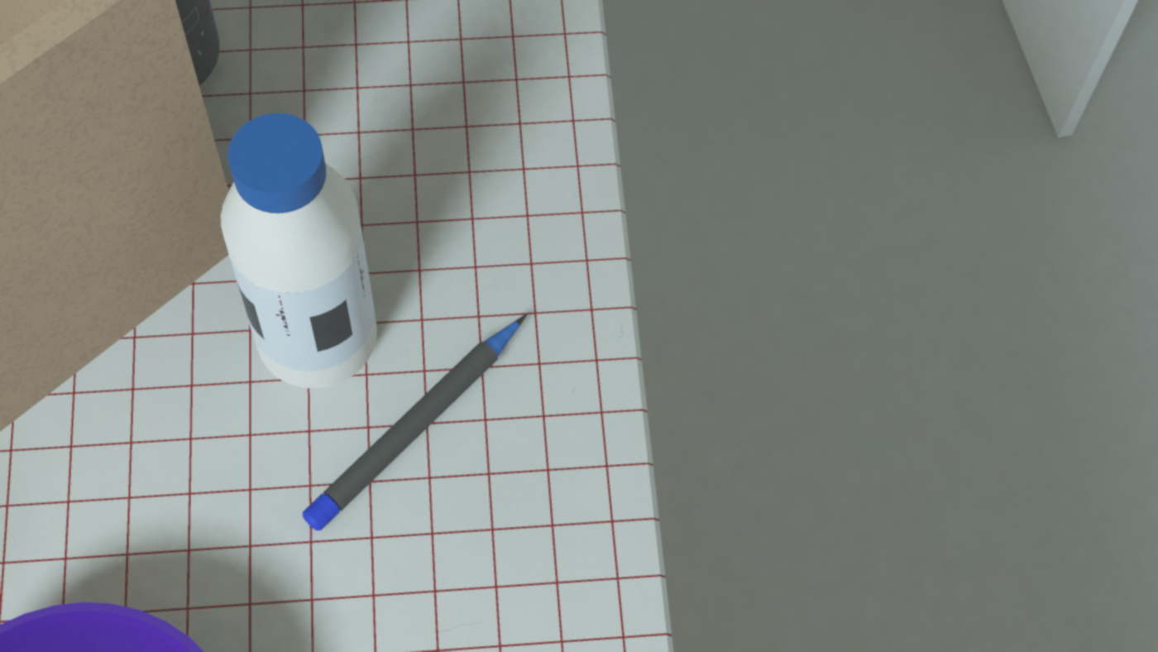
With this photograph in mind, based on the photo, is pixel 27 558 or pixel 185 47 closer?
pixel 185 47

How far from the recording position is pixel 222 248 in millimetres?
693

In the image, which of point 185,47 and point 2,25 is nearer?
point 185,47

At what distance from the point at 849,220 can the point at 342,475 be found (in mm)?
1100

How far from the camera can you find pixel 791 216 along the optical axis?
5.528 feet

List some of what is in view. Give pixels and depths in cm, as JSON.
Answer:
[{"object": "pen", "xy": [407, 429], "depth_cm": 65.8}]

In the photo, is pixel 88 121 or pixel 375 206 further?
pixel 375 206

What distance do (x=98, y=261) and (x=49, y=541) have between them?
10.3 centimetres

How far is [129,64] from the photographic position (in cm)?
57.0

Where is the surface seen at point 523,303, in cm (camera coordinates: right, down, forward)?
(-2.2, -0.9, 69.4)

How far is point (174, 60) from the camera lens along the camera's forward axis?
0.587 m

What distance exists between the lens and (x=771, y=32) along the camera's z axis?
5.845 ft

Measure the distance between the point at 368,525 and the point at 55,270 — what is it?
0.466 ft

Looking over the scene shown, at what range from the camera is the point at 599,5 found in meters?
0.760

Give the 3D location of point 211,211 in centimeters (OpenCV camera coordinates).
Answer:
(-13.7, -4.3, 66.8)

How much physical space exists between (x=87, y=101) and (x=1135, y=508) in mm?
1202

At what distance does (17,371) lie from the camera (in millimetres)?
644

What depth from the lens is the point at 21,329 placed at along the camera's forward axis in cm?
62.8
